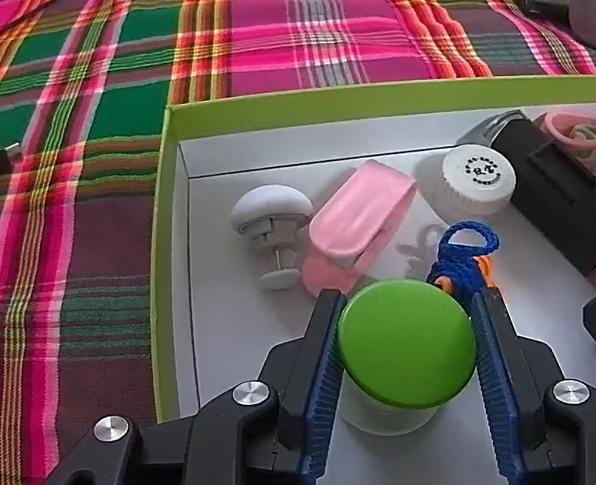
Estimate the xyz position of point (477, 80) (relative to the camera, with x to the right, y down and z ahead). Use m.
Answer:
(0.064, -0.058, 0.154)

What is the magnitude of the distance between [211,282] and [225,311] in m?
0.011

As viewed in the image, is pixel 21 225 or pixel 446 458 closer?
pixel 446 458

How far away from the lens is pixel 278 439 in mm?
79

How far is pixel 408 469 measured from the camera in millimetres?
117

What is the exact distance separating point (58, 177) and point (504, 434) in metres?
0.183

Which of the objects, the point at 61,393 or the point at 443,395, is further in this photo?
the point at 61,393

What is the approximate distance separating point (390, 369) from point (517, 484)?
38 mm

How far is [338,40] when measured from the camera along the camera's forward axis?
0.226 metres

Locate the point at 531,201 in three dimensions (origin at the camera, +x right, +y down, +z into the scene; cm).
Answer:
(8.2, -1.4, 15.4)

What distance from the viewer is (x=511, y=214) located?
16.1cm

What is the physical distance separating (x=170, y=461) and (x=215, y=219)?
0.331ft

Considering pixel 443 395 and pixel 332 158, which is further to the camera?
pixel 332 158

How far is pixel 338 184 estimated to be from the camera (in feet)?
0.562

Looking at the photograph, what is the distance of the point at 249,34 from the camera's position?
233 millimetres

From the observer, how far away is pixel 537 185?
148mm

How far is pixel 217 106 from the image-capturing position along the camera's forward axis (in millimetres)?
151

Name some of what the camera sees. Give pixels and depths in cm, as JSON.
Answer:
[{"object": "green lid", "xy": [404, 351], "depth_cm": 9.9}]
